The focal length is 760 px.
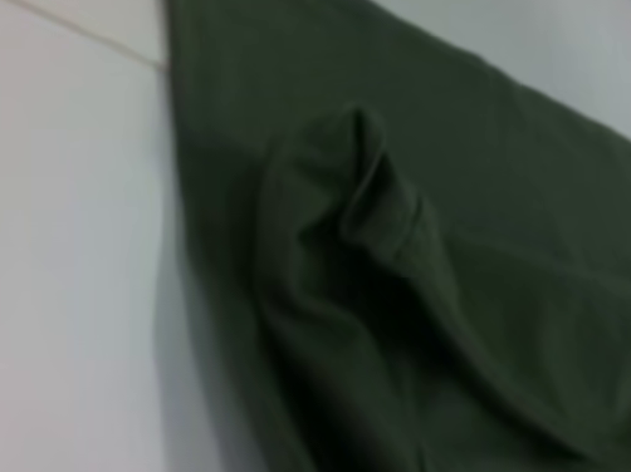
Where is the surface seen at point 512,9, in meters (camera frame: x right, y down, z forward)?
(0.163, -0.188, 0.647)

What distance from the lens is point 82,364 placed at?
8.28 inches

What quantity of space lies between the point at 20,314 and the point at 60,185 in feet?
0.173

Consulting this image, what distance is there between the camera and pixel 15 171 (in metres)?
0.239

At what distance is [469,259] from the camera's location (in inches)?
14.10

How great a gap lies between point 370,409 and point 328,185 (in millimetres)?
96

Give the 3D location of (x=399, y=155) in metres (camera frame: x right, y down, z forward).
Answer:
(0.042, -0.040, 0.384)

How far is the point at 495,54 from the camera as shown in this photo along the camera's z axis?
556 mm

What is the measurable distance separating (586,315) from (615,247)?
0.323 ft

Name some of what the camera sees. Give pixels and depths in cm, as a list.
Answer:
- shirt (371,231): 30.4 cm

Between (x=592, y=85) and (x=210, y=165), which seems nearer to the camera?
(x=210, y=165)

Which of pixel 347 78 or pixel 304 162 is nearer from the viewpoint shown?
pixel 304 162

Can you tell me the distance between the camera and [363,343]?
10.75 inches

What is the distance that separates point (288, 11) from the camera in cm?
40.1

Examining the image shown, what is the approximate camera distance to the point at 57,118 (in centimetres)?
26.3

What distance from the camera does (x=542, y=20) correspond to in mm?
676

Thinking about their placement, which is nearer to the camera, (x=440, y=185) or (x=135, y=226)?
(x=135, y=226)

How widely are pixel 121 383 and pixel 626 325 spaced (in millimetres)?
285
